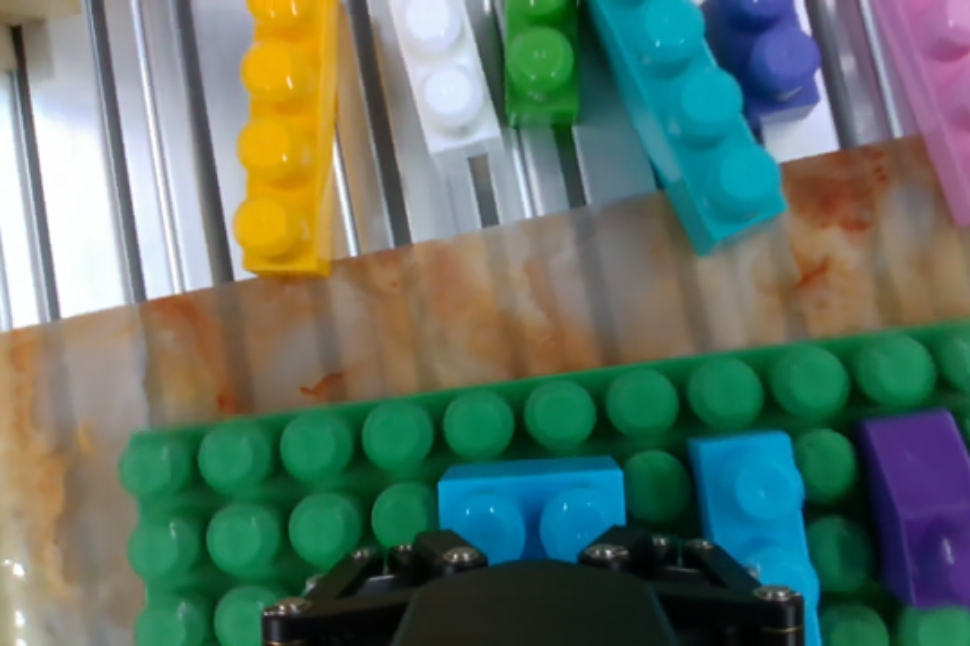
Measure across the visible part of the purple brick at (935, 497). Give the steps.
Physical size ≈ 6.2 cm
Edges: (920, 413), (954, 604)
Size in pixels = sqrt((954 - 920)^2 + (604 - 413)^2) = 194 px
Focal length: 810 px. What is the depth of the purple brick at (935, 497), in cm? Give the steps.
Depth = focal length * physical size / size in pixels = 810 * 6.2 / 194 = 25.9 cm
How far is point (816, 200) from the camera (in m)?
0.355
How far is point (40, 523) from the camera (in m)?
0.355
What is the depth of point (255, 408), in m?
0.356
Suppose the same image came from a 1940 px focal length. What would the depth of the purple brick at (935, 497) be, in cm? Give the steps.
Depth = focal length * physical size / size in pixels = 1940 * 6.2 / 194 = 62.0 cm
